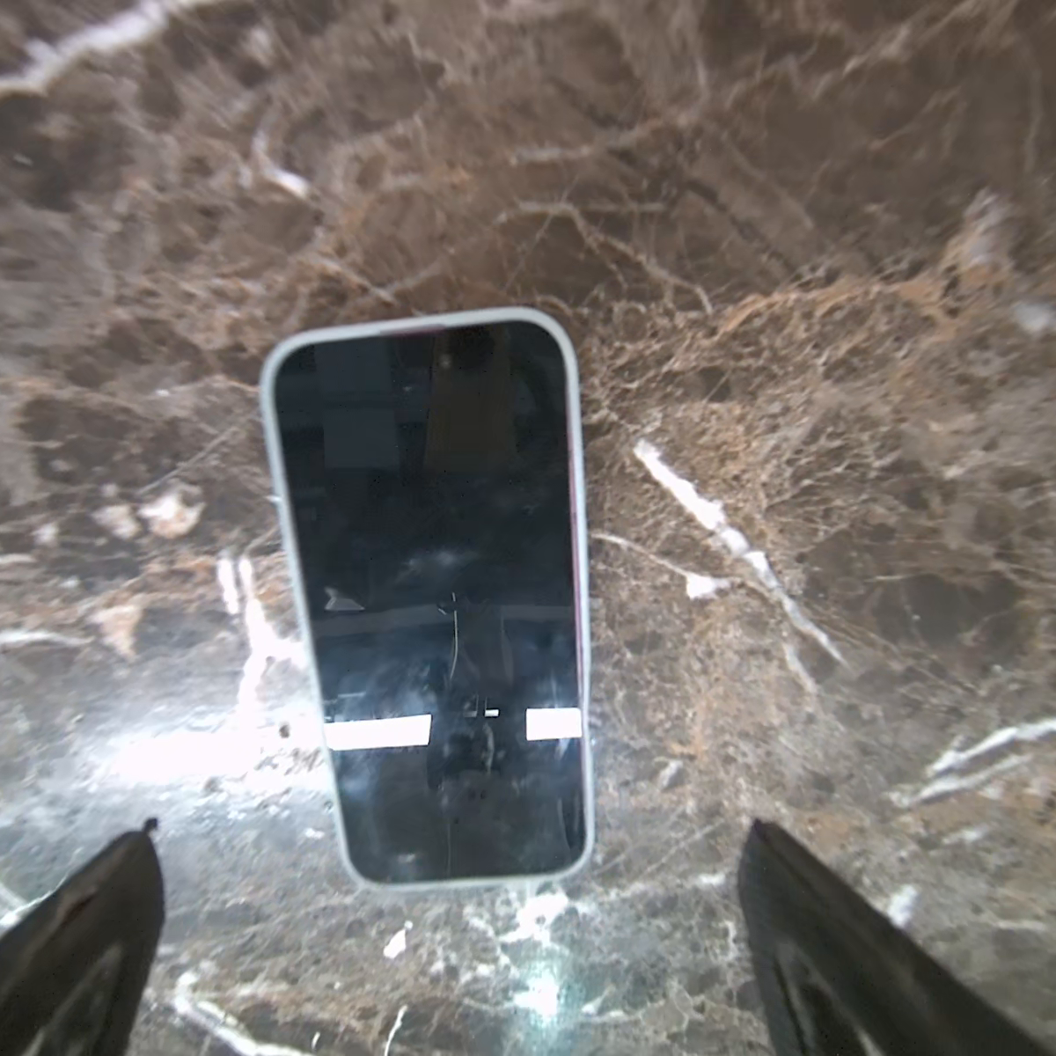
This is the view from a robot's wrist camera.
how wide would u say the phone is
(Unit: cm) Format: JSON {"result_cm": 7.4}
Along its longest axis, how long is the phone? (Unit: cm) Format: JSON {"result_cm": 14.9}
